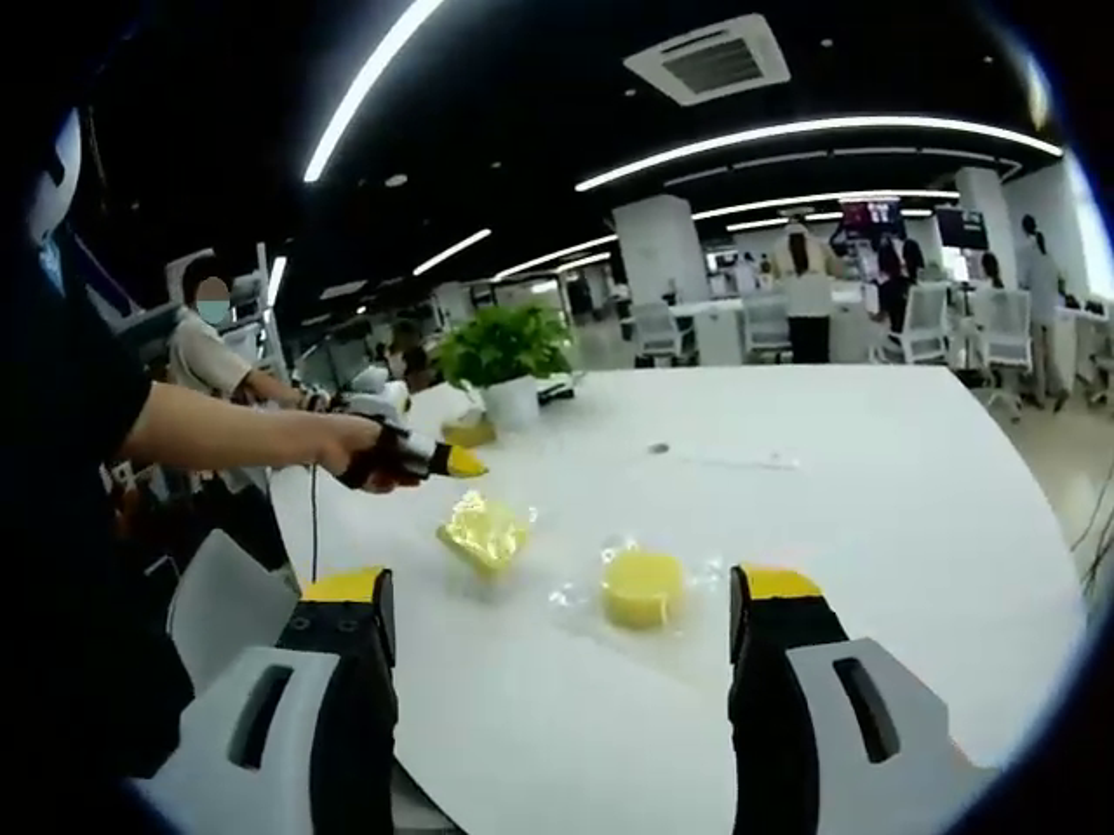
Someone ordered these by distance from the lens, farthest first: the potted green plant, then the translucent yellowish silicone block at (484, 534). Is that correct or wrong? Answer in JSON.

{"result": "correct"}

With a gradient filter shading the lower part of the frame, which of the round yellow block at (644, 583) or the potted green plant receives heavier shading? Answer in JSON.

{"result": "the round yellow block"}

